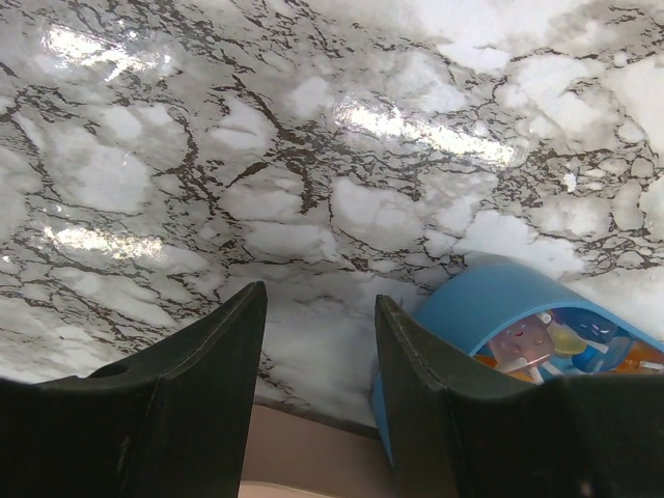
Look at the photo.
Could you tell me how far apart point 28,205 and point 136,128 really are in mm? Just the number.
42
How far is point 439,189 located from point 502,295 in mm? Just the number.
45
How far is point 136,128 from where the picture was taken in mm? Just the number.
124
